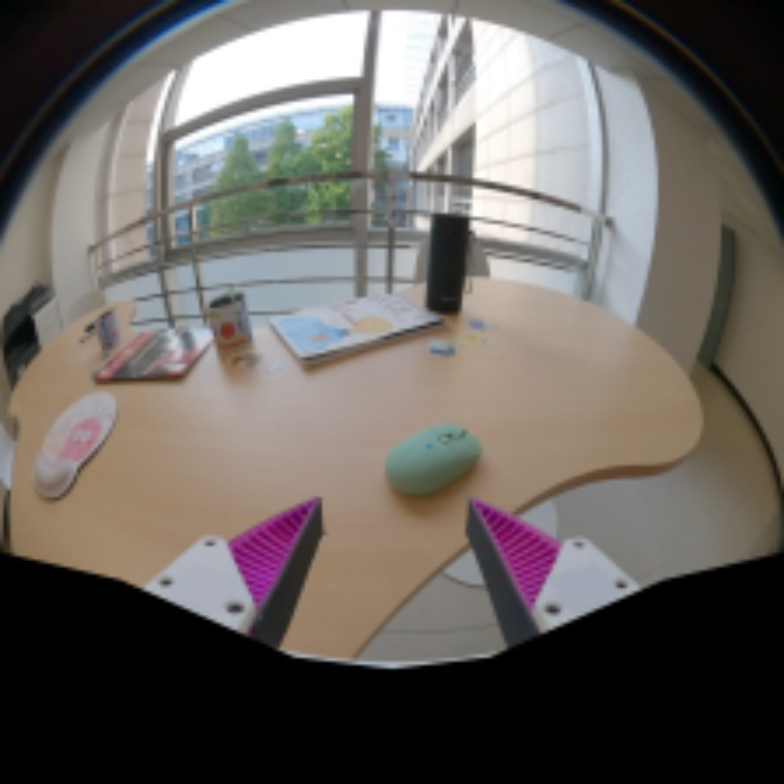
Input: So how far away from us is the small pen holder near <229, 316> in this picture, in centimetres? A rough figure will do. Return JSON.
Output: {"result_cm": 44}
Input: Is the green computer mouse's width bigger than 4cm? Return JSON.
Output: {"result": true}
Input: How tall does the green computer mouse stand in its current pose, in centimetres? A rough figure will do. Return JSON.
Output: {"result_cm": 4}
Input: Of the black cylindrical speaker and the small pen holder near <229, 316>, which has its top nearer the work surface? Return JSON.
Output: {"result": "small pen holder"}
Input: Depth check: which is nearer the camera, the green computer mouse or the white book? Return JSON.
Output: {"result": "green computer mouse"}
